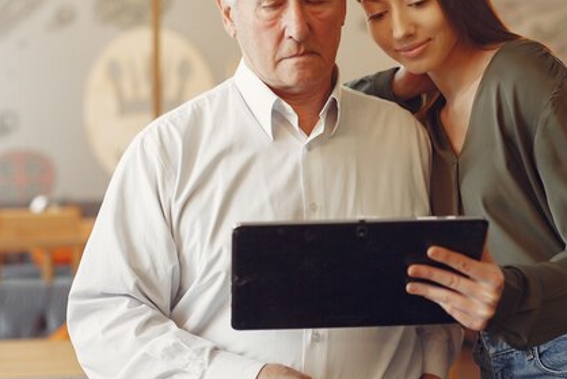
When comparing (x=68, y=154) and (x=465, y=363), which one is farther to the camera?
(x=68, y=154)

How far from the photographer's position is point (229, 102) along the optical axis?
1738mm

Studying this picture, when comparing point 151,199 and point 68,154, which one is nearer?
point 151,199

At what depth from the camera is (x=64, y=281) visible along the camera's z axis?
4203mm

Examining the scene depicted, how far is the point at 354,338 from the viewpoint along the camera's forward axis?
5.47ft

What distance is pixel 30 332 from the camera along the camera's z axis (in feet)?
13.2

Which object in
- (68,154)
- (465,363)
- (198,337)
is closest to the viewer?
(198,337)

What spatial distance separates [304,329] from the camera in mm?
1575

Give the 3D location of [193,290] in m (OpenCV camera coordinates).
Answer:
(-0.15, 0.17, 1.65)

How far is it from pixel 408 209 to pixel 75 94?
26.9ft

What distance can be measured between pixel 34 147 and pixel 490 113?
27.6 ft

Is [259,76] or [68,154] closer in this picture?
[259,76]

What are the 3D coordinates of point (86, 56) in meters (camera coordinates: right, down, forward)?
(-1.94, -1.31, 9.58)

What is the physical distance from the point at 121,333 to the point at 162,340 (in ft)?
0.23

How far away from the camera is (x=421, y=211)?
176 cm

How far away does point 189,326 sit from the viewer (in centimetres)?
167

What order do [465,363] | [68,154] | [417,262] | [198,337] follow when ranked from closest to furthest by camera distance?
[417,262] < [198,337] < [465,363] < [68,154]

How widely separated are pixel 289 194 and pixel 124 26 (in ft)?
26.9

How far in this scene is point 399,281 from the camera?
1400 mm

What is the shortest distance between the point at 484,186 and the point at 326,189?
27 centimetres

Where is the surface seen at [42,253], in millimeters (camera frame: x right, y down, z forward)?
(-1354, 358, 5524)

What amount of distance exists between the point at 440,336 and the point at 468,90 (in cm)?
45

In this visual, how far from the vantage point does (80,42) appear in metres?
9.59
